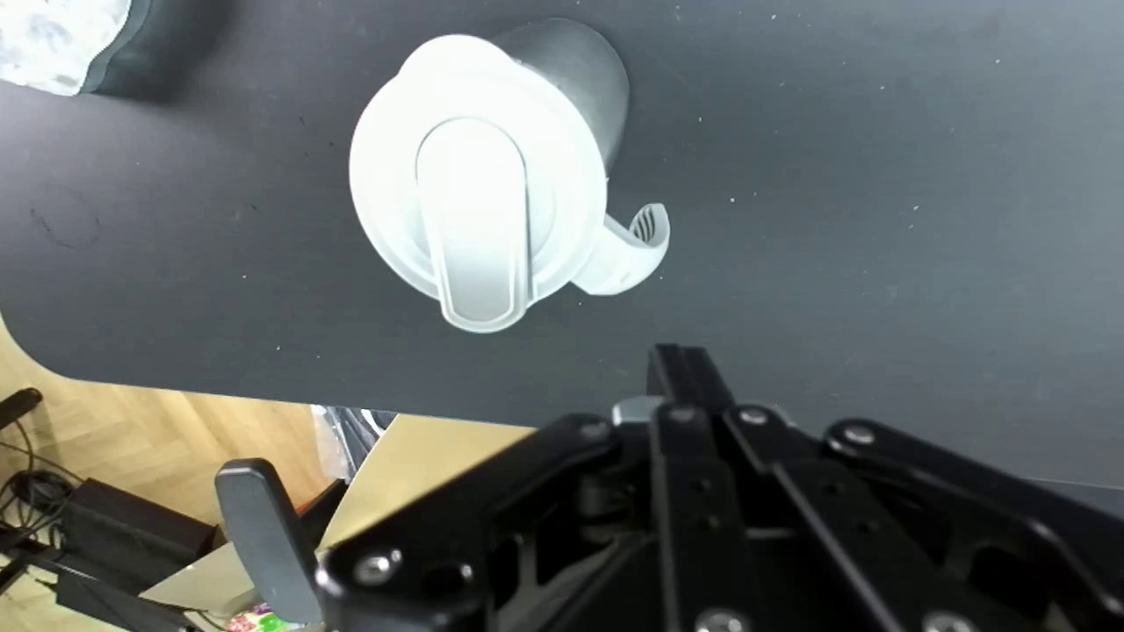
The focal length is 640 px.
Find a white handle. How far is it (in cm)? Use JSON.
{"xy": [630, 251], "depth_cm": 24.5}
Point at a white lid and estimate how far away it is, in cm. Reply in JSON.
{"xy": [478, 169], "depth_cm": 20.7}
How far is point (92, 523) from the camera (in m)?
1.679
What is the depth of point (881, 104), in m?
0.405
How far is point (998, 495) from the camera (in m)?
0.103
